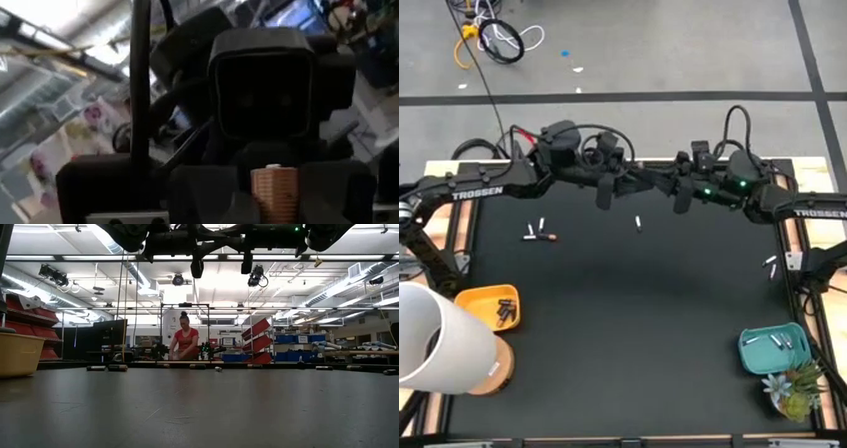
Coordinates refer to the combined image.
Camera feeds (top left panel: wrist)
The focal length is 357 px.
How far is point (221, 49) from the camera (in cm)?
16.0
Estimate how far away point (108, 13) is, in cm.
407.2
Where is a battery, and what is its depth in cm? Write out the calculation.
Position in the image: (270, 199)
Edge pixels: (253, 195), (297, 195)
Size in pixels = 297 - 253 = 44 px
Physical size ≈ 1.2 cm
Distance from the camera = focal length × physical size / size in pixels = 357 × 1.2 / 44 = 9.7 cm
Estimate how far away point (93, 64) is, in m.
3.76
